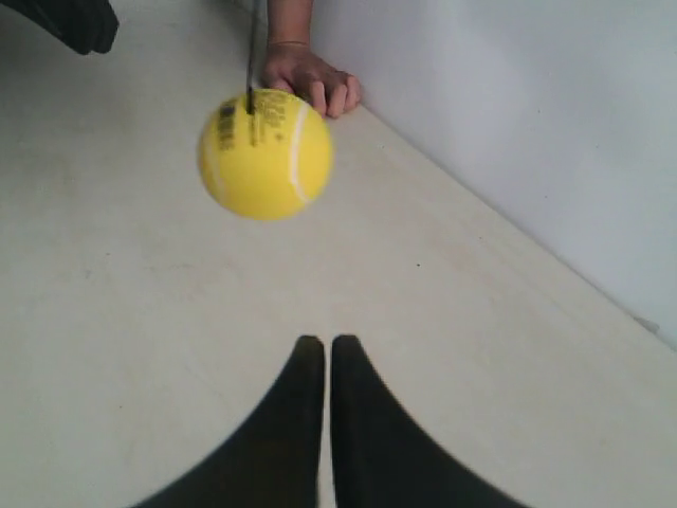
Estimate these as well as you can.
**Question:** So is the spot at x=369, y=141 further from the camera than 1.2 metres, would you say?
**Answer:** no

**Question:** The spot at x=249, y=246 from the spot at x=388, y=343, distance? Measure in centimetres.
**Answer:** about 13.5 centimetres

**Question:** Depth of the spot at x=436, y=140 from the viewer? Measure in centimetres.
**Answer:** about 58.1 centimetres

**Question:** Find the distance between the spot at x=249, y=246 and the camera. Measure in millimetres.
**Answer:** about 416 millimetres

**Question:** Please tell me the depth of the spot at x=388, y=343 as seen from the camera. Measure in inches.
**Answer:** about 14.4 inches

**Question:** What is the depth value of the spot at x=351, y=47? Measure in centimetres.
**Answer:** about 65.6 centimetres

